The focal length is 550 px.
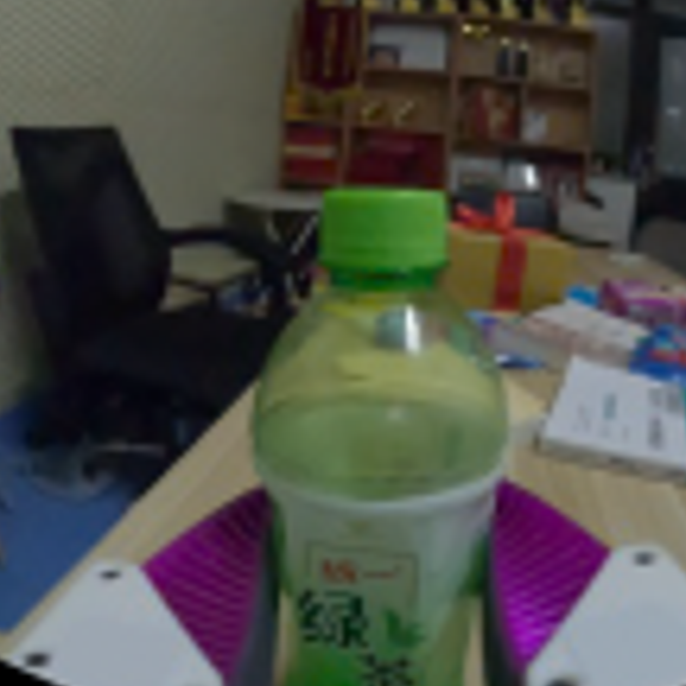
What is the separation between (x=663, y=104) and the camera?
2.850 meters

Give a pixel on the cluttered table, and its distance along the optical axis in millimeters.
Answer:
(619, 511), 349 millimeters

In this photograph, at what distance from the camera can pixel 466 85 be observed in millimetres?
2892

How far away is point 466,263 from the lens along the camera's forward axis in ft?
2.504

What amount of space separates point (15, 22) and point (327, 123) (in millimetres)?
2155

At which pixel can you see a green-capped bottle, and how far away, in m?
(377,498), 0.098 m

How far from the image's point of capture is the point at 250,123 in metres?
2.671

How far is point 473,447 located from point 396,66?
10.691 feet

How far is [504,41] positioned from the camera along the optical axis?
2.757 metres

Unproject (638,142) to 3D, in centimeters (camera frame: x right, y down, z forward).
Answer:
(185.9, -121.3, 297.1)

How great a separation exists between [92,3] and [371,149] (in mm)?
1949

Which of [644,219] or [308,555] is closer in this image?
[308,555]

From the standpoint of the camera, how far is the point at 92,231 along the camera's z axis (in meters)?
1.274

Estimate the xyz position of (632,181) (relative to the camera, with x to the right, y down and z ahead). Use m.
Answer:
(1.797, -0.965, 3.012)

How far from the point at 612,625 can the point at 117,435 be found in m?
1.632

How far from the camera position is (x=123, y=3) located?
4.939ft

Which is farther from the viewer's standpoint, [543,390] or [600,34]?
[600,34]

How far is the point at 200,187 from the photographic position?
2359mm

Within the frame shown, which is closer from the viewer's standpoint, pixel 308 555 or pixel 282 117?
pixel 308 555
